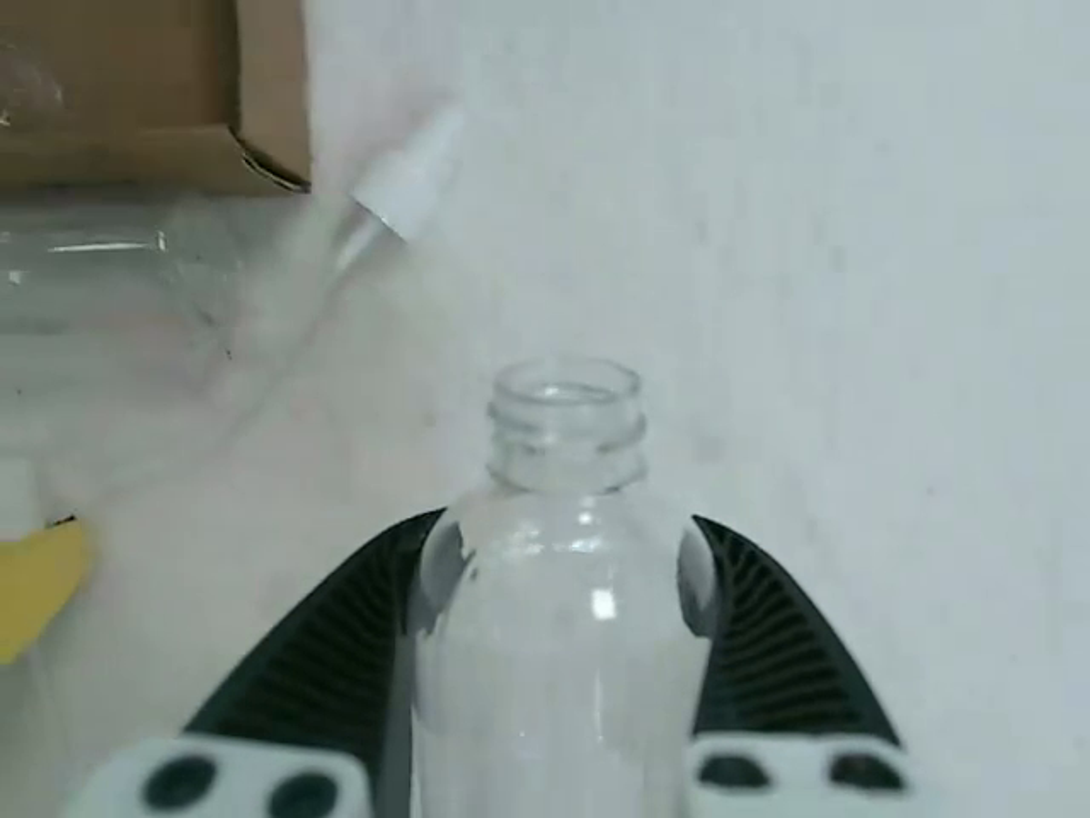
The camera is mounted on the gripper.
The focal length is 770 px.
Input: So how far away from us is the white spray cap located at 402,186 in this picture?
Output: 215 millimeters from the camera.
